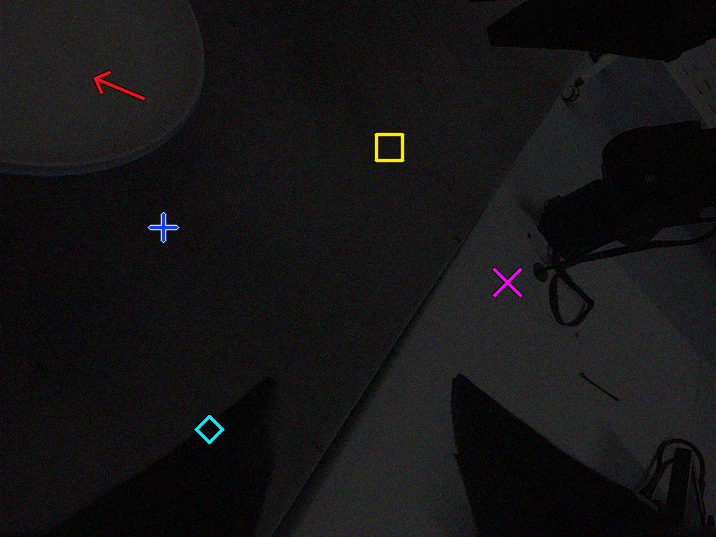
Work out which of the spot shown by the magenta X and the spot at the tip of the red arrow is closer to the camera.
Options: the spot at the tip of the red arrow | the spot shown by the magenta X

the spot at the tip of the red arrow

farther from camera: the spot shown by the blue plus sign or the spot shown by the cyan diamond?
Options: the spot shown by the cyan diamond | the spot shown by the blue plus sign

the spot shown by the blue plus sign

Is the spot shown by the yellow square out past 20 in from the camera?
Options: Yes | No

No

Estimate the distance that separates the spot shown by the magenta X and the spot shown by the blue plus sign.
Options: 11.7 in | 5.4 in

11.7 in

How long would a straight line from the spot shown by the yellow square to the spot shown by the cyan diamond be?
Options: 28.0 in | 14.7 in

14.7 in

